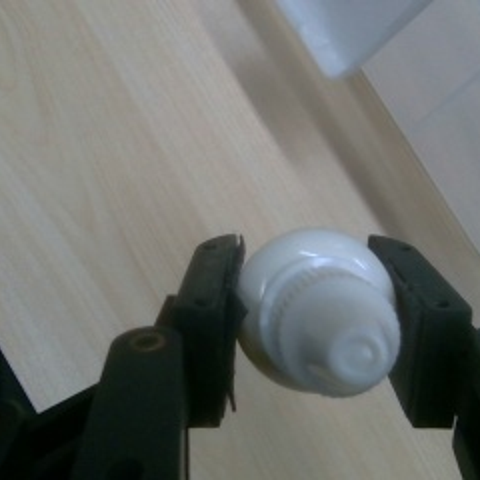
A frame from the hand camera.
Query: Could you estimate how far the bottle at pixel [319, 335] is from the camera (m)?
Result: around 0.071 metres
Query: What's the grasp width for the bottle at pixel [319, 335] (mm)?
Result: around 26 millimetres
